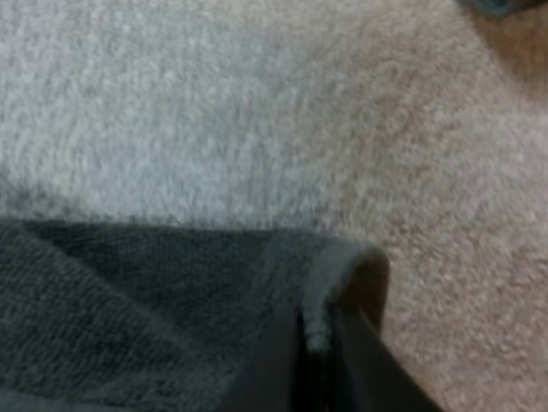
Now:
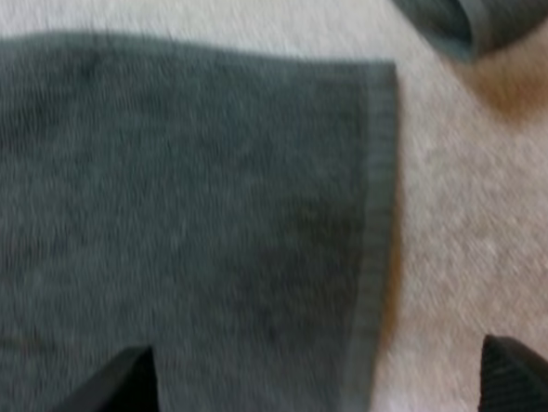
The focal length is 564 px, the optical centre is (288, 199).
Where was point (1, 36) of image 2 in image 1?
out of view
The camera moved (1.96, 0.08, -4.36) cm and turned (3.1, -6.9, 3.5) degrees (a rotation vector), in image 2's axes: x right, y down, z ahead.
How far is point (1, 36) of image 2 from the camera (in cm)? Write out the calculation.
Match in image 1: out of view, so can't triangulate
Depth by eye ≈ 28.0 cm
